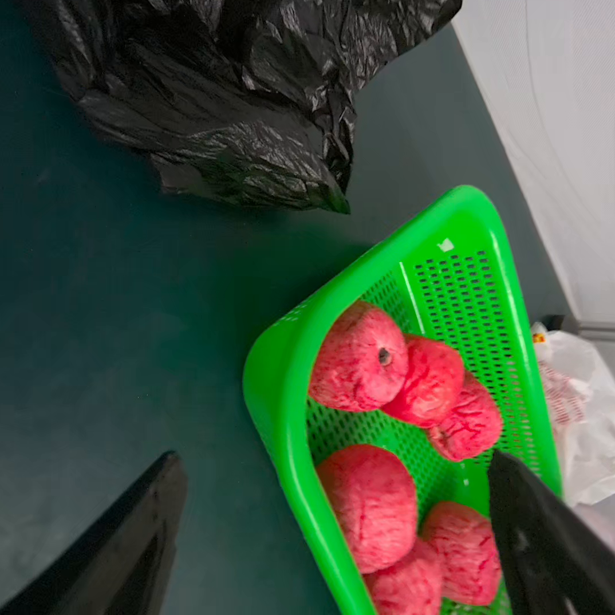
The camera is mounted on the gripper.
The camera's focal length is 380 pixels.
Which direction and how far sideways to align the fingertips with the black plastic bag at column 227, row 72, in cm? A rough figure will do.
Roughly 6cm to the left for the black plastic bag at column 227, row 72.
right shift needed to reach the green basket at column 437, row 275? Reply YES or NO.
YES
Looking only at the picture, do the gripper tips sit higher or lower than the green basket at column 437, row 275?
The gripper tips are lower in the picture.
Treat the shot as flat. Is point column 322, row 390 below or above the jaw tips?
Point column 322, row 390 appears above the jaw tips in the shot.
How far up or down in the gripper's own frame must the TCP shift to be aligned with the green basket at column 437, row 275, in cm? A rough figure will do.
For the arm to point straight at the green basket at column 437, row 275, its up/down shift in the end effector's frame is 8cm down.
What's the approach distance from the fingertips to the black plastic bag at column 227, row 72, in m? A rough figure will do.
0.18m in the pointing direction.
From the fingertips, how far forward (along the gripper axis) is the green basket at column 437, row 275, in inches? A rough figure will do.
Still 9in.
